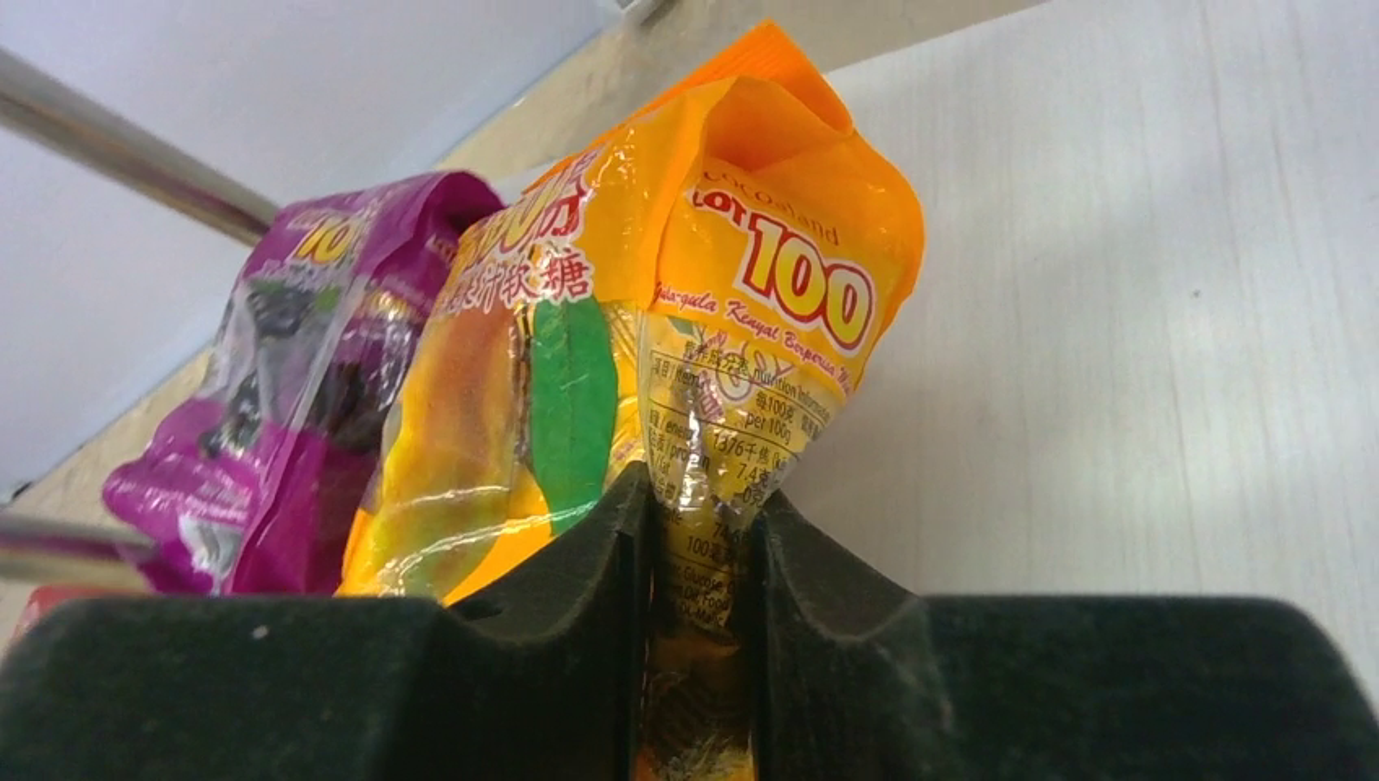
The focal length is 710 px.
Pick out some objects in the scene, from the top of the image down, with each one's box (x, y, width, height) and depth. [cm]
- metal rod: [0, 49, 278, 197]; 26.2 cm
- purple candy bag: [104, 172, 397, 422]; 20.3 cm
- metal rod: [0, 513, 154, 47]; 25.3 cm

